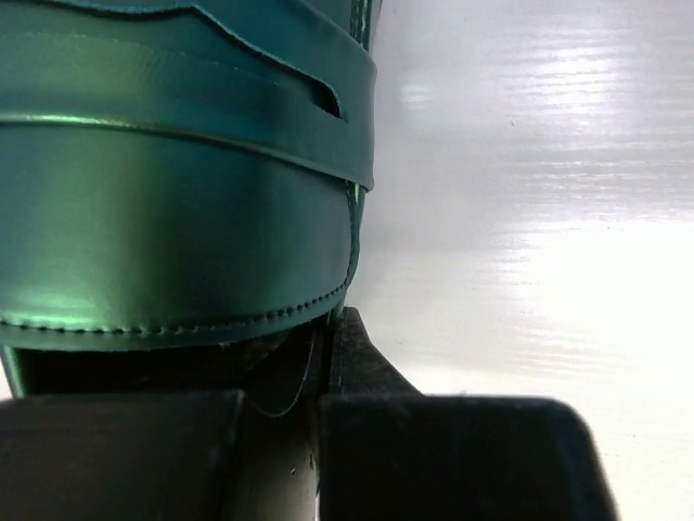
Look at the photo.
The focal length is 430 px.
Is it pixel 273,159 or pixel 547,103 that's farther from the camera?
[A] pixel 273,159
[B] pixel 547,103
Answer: B
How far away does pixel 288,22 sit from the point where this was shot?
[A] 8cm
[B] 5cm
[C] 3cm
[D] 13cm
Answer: A
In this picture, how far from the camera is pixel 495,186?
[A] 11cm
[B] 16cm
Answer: B
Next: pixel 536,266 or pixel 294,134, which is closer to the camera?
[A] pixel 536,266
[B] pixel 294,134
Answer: B
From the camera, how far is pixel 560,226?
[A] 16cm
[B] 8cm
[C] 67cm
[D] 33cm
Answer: A
